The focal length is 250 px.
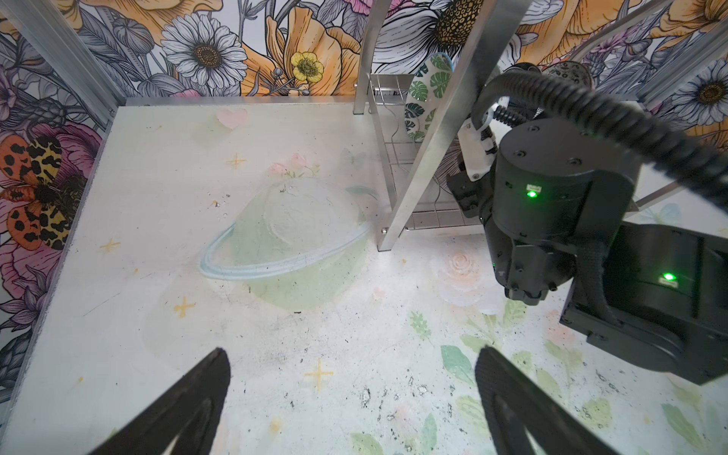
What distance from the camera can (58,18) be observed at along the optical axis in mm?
360

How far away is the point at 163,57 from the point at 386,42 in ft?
1.261

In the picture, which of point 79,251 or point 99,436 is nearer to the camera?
point 99,436

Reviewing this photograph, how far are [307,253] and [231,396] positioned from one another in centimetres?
17.7

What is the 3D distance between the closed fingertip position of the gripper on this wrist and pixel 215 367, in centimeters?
4.6

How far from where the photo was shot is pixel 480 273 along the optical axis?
1.247ft

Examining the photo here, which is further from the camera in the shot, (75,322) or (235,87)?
(235,87)

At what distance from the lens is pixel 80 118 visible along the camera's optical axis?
42.1 centimetres

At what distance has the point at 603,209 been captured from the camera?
0.454ft

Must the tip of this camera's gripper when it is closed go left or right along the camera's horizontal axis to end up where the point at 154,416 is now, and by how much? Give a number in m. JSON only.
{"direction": "left", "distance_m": 0.048}

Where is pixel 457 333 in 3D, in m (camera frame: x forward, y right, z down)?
(0.340, 0.137, 0.143)

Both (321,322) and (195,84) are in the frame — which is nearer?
(321,322)

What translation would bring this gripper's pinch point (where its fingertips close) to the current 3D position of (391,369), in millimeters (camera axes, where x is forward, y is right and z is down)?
(220, 46, 122)

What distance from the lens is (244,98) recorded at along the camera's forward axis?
19.79 inches

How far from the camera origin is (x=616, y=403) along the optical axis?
32.4cm

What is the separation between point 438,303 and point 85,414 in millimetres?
416

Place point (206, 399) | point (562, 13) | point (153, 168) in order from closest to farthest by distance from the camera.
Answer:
point (206, 399) → point (153, 168) → point (562, 13)

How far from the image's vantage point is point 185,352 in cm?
30.0

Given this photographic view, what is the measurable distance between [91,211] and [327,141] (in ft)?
1.172

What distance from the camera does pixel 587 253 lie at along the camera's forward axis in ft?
0.494

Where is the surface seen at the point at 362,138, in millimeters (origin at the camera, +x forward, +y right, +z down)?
(471, 13, -139)

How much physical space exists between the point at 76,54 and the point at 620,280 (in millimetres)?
693

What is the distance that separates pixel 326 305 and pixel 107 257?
0.966ft

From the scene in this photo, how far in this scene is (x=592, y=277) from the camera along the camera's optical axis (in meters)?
0.152

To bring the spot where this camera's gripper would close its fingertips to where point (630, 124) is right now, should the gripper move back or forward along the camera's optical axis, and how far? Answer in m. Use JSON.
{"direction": "back", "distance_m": 0.021}

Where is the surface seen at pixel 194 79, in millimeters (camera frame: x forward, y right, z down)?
(473, -296, -241)

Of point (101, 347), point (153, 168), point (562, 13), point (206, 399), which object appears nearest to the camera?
point (206, 399)
